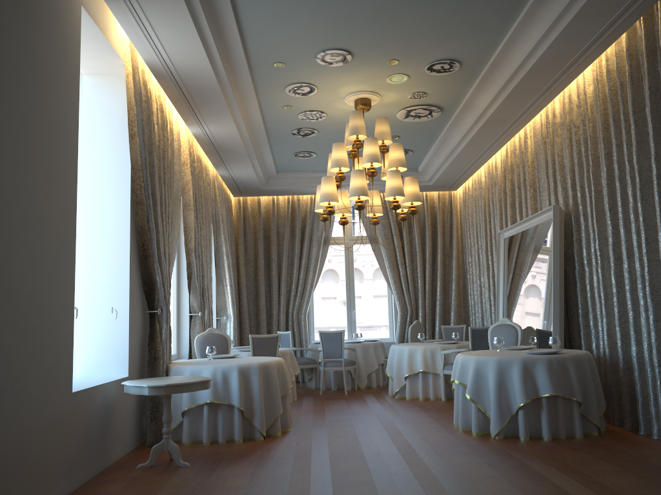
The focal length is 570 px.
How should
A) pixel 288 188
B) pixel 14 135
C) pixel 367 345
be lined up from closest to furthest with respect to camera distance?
pixel 14 135 → pixel 367 345 → pixel 288 188

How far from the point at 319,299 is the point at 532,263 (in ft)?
38.7

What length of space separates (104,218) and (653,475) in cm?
558

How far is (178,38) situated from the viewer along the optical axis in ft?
18.4

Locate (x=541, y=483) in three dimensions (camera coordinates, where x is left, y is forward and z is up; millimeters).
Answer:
(-1581, 4281, -1769)

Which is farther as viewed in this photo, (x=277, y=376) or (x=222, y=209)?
(x=222, y=209)

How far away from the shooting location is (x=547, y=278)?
7.49 metres

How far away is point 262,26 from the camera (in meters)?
5.93

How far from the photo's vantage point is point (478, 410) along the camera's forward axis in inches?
242

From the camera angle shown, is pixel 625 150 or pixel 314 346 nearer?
pixel 625 150

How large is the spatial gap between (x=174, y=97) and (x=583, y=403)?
5838 mm

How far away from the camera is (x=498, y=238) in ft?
30.9

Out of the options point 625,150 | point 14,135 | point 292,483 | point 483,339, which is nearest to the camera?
point 14,135

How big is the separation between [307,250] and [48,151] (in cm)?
841

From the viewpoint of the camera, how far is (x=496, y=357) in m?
6.07

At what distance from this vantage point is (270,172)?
37.6ft

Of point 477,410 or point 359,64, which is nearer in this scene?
point 477,410

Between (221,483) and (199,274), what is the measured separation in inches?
184

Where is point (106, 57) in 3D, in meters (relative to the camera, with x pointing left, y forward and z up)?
(2.33, 5.95, 1.98)

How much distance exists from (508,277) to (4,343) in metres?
7.27

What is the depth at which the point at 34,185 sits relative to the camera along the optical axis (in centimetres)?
403

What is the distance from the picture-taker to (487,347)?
8544mm

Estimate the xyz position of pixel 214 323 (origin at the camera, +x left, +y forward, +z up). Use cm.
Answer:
(226, 1116, -148)
